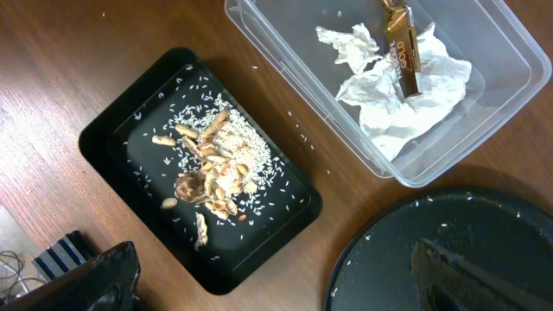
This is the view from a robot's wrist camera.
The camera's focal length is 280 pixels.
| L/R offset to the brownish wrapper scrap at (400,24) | 0.148 m to the right |
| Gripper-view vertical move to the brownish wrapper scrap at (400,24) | up |
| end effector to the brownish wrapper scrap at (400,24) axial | 0.301 m |
